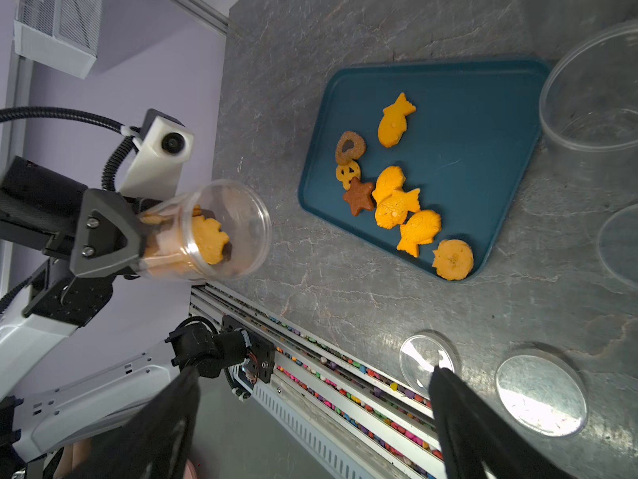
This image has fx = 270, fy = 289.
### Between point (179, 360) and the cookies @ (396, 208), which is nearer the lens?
the cookies @ (396, 208)

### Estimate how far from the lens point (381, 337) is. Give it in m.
0.366 meters

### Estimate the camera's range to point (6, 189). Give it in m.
0.207 meters

